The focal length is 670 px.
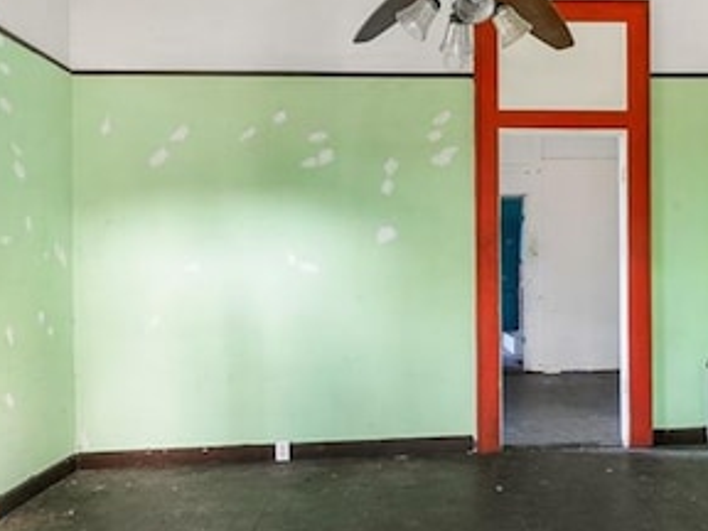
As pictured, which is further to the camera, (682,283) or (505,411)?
(505,411)

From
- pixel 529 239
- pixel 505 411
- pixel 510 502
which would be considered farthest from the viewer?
pixel 529 239

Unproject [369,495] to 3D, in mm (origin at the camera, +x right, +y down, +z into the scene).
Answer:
(113, 1265, 3776)

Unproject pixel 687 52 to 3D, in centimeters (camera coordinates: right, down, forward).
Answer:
(230, -147, 434)

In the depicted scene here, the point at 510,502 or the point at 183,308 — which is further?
the point at 183,308

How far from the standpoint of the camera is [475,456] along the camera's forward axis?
4.38 metres

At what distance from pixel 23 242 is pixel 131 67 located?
1313mm

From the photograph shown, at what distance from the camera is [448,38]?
8.90 ft

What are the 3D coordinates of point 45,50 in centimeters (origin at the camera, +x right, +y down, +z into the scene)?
(-176, -126, 418)

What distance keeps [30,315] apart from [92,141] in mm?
1172

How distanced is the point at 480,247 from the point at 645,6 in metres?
1.97

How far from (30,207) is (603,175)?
5.87m

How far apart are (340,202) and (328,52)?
98 centimetres

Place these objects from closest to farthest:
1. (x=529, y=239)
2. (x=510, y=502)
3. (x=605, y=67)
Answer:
(x=510, y=502) < (x=605, y=67) < (x=529, y=239)

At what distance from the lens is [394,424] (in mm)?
4475

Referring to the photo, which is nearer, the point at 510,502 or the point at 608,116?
the point at 510,502

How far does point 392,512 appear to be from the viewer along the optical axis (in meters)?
3.50

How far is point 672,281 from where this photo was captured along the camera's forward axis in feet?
14.3

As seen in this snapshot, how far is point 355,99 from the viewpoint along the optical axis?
441cm

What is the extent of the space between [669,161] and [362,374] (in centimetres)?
253

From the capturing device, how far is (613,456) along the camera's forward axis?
4251mm

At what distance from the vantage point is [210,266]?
4.48 m

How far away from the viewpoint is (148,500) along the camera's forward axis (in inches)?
154
